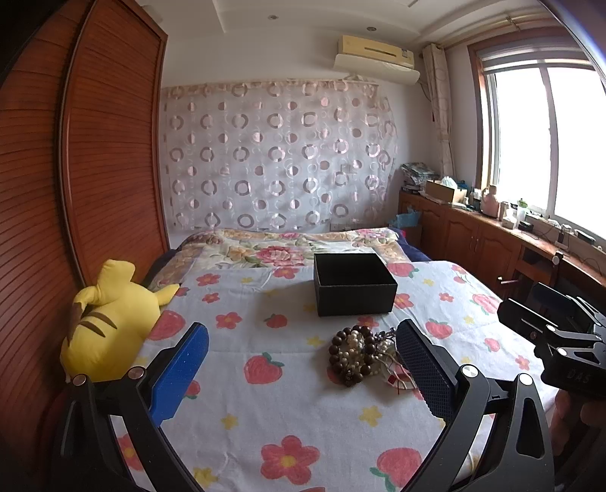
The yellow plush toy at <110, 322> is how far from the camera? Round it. Its depth is about 43 centimeters.
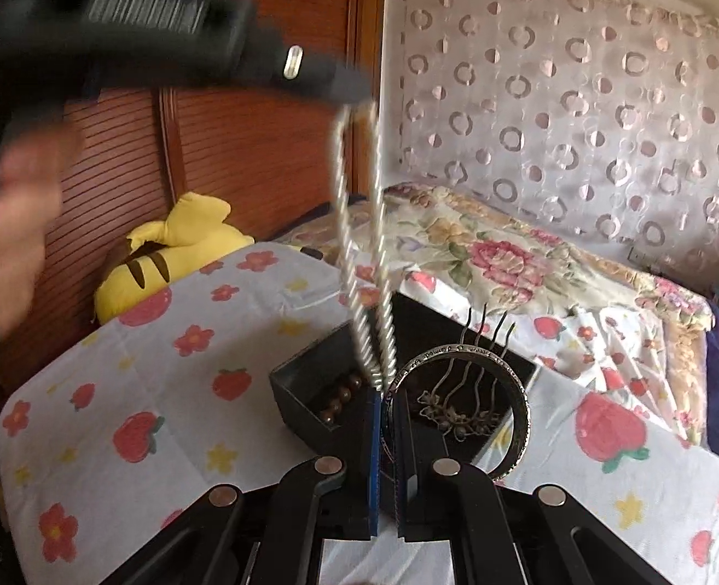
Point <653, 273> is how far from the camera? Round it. Its depth is about 135 centimeters.
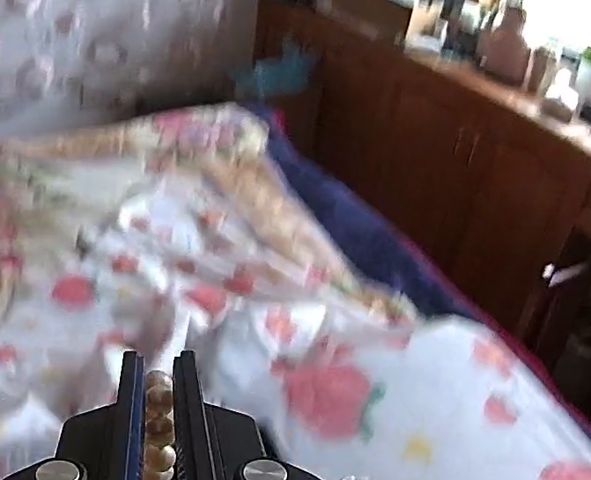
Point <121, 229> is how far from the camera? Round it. Its depth is about 96 centimeters.
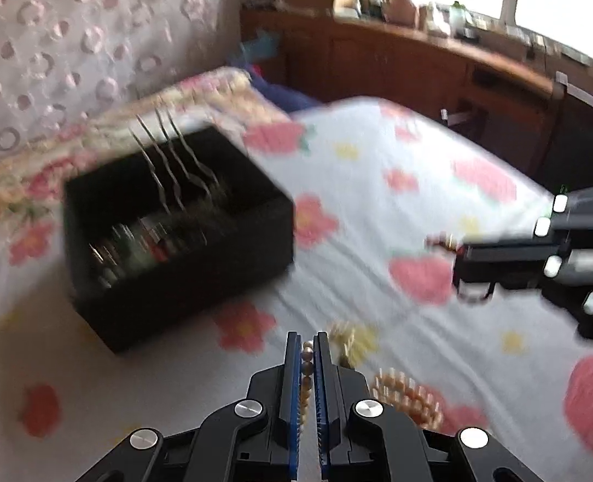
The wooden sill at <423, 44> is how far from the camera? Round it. Its depth is about 112 centimeters.
